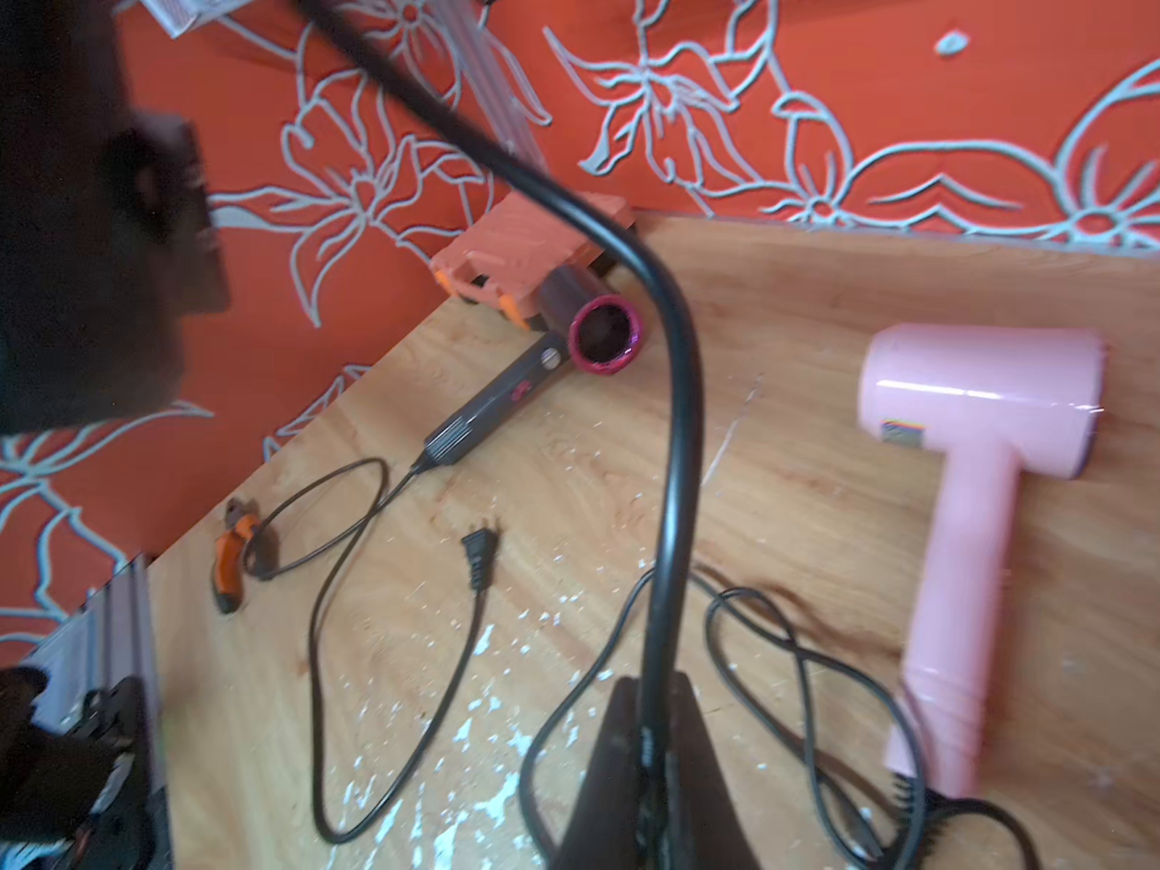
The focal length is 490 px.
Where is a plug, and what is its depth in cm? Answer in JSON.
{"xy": [482, 541], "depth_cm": 39.6}
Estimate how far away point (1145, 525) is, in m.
0.25
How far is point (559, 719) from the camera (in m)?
0.30
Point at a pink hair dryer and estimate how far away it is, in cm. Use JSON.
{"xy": [989, 394], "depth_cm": 26.2}
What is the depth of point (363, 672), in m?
0.38
